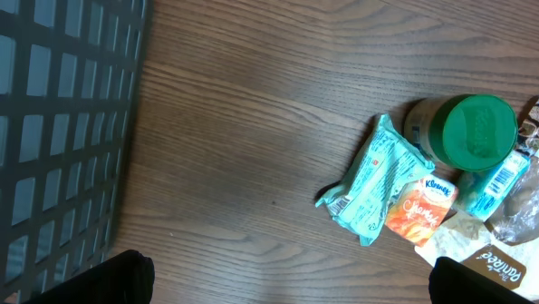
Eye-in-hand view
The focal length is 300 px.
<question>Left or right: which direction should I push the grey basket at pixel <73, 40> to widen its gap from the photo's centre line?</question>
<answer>Left.</answer>
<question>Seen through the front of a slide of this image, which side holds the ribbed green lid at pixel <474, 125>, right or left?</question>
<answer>Right.</answer>
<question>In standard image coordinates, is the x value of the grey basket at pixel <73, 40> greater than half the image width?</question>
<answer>No.</answer>
